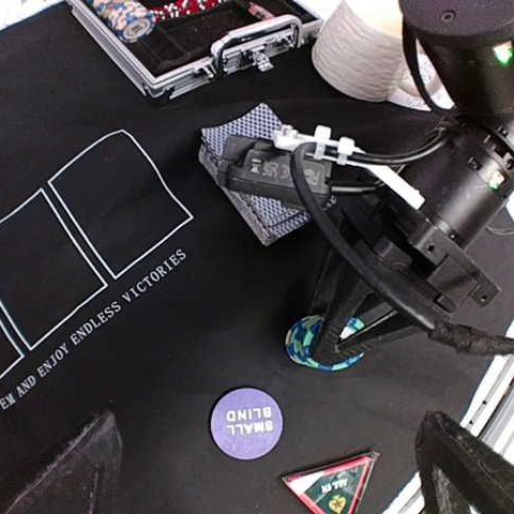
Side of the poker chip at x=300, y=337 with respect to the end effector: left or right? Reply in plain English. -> Hmm, right.
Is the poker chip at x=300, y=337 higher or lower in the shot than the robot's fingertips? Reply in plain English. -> The poker chip at x=300, y=337 is higher in the shot.
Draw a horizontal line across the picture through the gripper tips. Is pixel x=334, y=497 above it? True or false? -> False.
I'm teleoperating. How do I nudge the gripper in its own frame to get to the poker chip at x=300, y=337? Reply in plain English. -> Go 0.019 m to the right, 0.050 m down and 0.108 m forward.
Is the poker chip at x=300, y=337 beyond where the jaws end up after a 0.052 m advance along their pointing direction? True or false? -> True.
